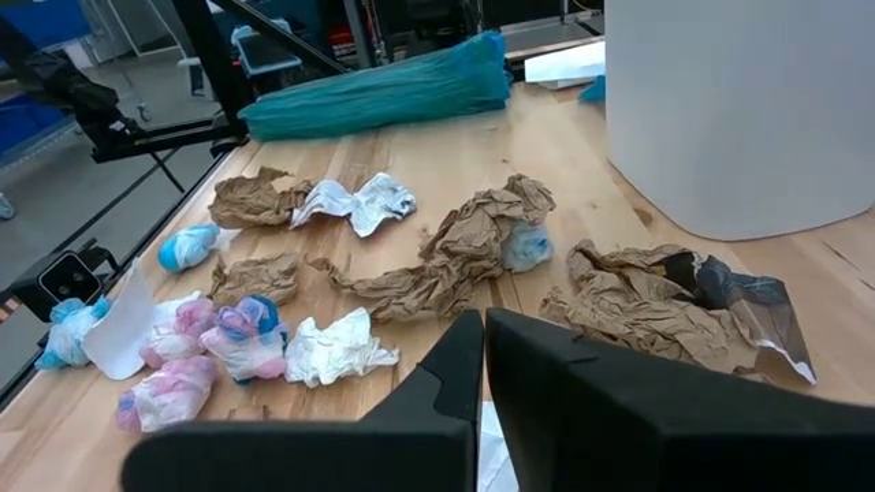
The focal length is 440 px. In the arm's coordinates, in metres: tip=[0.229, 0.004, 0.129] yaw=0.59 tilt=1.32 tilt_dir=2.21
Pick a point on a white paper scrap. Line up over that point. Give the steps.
White paper scrap: at (384, 200)
Spot straight below the gripper: below the image
Gap right in the image ~ -0.091 m
Gap up in the image ~ 0.309 m
Image right, in the arm's axes = (cos(yaw), sin(yaw)) = (cos(0.59), sin(0.59)) = (0.831, 0.556)
Image up, in the arm's axes = (-sin(yaw), cos(yaw)) = (-0.556, 0.831)
Move = gap right * image right + gap up * image up = -0.091 * (0.831, 0.556) + 0.309 * (-0.556, 0.831) = (-0.247, 0.206) m
New position = tip + move = (0.229, 0.004) + (-0.247, 0.206) = (-0.018, 0.210) m
Distance to move = sqrt((-0.247)**2 + 0.206**2) = 0.322 m
Lined up to begin with (within 0.02 m)? 0.322 >= 0.02, so no
